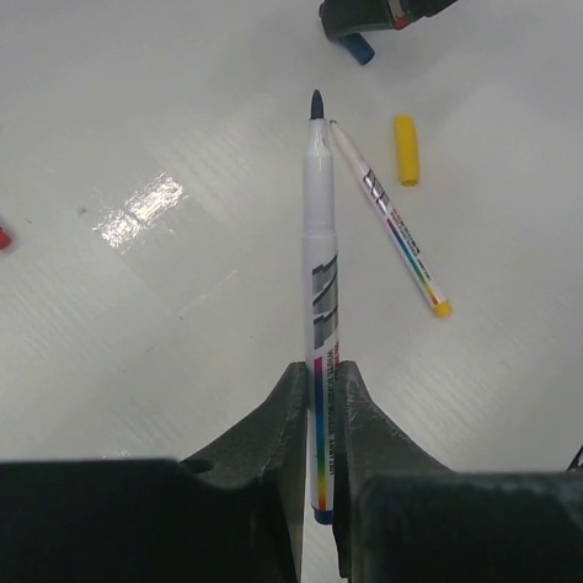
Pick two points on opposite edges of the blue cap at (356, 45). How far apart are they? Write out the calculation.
True size ≈ 2.0 cm
Opposite edges: (347, 36), (370, 59)
Size in the image = √((370 - 347)² + (59 - 36)²) = 33 px
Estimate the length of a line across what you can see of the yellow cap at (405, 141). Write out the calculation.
True size ≈ 4.5 cm
Opposite edges: (403, 114), (410, 185)
Size in the image = √((410 - 403)² + (185 - 114)²) = 71 px
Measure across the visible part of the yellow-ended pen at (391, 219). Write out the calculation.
True size ≈ 13.0 cm
Opposite edges: (334, 120), (446, 316)
Size in the image = √((446 - 334)² + (316 - 120)²) = 226 px
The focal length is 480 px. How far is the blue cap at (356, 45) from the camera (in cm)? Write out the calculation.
Distance from the camera = focal length · true size / size in the image = 480 · 2.0 / 33 = 29.1 cm
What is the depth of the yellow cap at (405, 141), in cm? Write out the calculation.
Distance from the camera = focal length · true size / size in the image = 480 · 4.5 / 71 = 30.4 cm
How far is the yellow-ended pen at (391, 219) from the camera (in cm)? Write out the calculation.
Distance from the camera = focal length · true size / size in the image = 480 · 13.0 / 226 = 27.6 cm
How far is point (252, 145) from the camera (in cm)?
26.4
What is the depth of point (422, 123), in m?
0.30
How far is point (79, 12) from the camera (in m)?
0.25
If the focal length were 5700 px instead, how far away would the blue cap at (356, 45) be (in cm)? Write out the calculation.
Distance from the camera = focal length · true size / size in the image = 5700 · 2.0 / 33 = 345.5 cm
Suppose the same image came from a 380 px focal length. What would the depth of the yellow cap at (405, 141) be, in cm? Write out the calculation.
Distance from the camera = focal length · true size / size in the image = 380 · 4.5 / 71 = 24.1 cm
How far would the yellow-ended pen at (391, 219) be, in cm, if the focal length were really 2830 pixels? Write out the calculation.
Distance from the camera = focal length · true size / size in the image = 2830 · 13.0 / 226 = 162.8 cm
